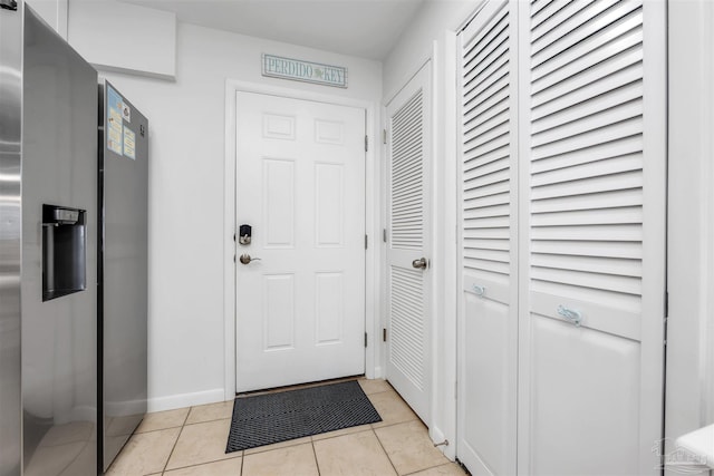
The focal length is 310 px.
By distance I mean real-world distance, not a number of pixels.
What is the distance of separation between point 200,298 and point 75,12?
172 centimetres

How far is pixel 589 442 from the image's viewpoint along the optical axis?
876 millimetres

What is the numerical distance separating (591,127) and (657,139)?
176 millimetres

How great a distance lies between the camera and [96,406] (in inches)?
51.8

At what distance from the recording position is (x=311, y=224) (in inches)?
87.9

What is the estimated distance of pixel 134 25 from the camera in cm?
179

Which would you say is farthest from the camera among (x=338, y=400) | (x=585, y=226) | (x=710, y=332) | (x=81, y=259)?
(x=338, y=400)

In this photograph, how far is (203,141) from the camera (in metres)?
2.01

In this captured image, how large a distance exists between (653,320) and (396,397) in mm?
1646

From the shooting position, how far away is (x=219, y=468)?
56.6 inches

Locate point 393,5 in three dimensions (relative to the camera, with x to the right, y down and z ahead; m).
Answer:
(0.21, -1.33, 1.79)

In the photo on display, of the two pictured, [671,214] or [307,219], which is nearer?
[671,214]

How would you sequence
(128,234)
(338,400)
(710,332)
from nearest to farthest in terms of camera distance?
(710,332), (128,234), (338,400)

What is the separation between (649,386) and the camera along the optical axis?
73cm

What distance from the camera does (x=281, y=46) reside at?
2.15 metres

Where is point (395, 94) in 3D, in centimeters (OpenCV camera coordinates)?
(26, -97, 212)

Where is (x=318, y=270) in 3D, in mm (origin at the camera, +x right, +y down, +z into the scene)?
(-275, 231, 2246)

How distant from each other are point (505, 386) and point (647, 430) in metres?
0.48

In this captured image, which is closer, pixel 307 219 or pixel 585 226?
pixel 585 226

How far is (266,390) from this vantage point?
7.01ft

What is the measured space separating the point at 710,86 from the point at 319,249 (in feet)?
6.33

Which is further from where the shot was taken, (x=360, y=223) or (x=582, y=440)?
(x=360, y=223)

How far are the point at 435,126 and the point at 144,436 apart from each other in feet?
7.30
